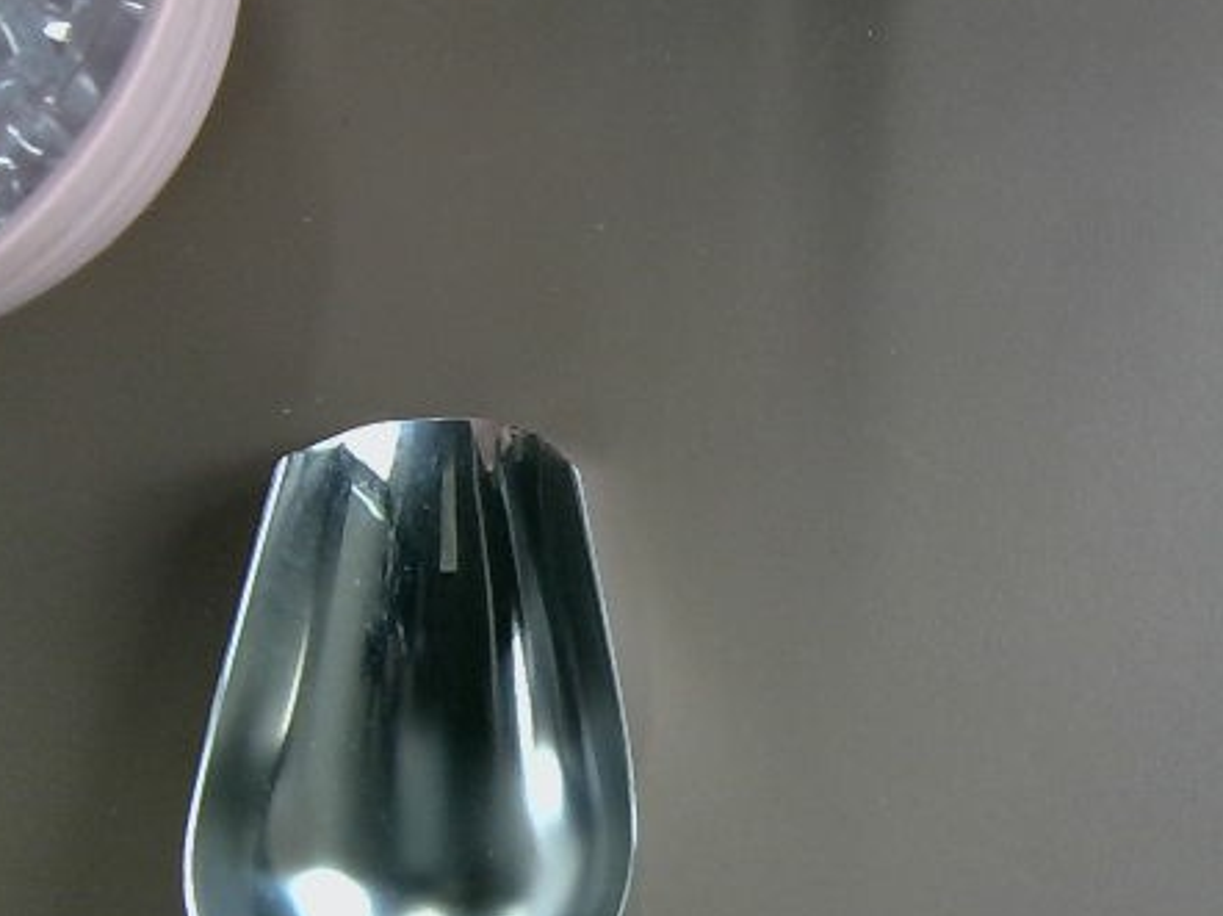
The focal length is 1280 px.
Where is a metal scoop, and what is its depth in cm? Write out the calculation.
Location: (410, 823)
Edges: (203, 762), (632, 848)
Size in the image = sqrt((632 - 203)^2 + (848 - 762)^2) = 438 px
Physical size: about 9.6 cm
Distance = focal length * physical size / size in the image = 1280 * 9.6 / 438 = 28.1 cm
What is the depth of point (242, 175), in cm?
31.1
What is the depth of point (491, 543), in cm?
30.0
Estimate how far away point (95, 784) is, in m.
0.31
